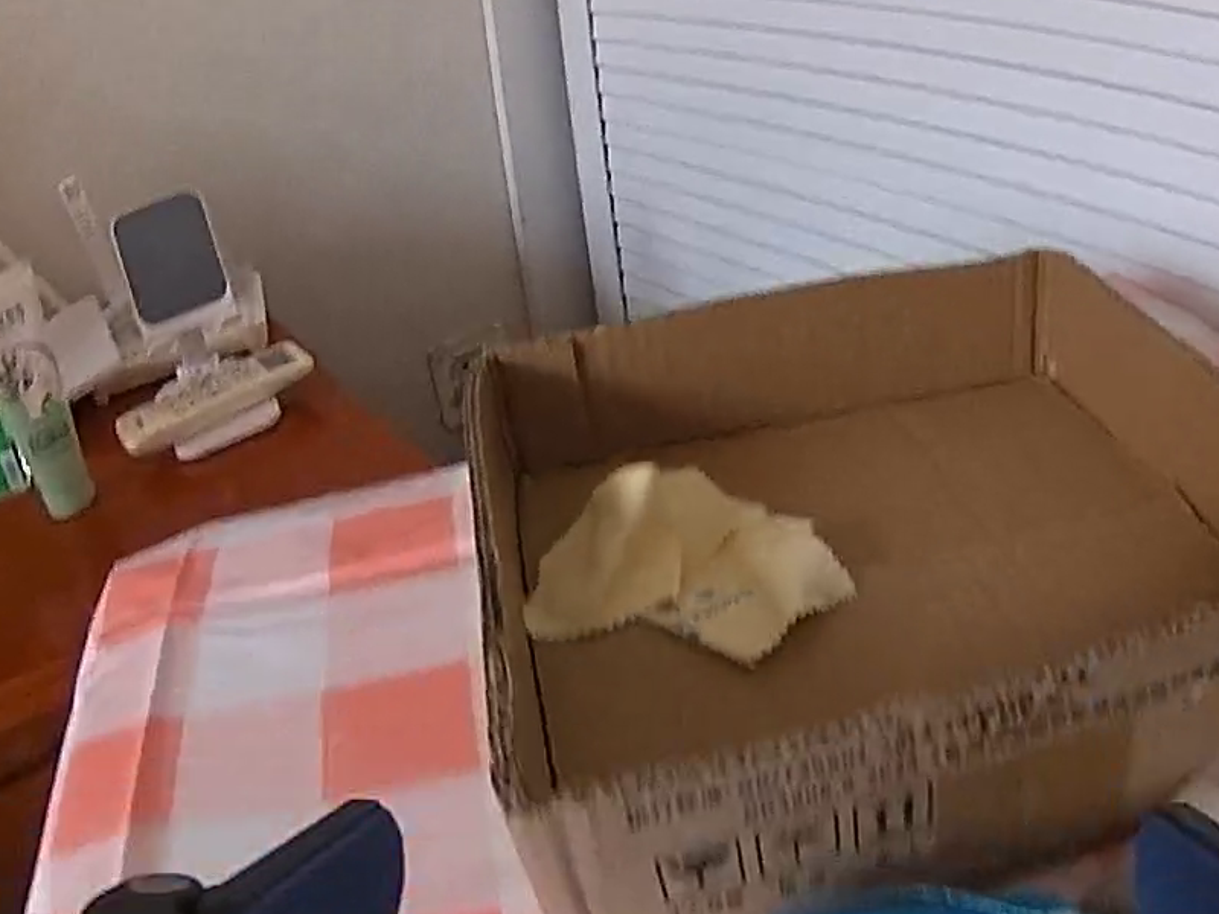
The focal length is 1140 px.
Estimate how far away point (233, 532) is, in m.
0.47
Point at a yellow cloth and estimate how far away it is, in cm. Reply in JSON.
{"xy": [726, 575], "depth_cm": 38.5}
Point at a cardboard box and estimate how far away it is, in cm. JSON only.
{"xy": [1107, 575], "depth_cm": 38.1}
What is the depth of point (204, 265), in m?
0.64
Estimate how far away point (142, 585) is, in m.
0.44
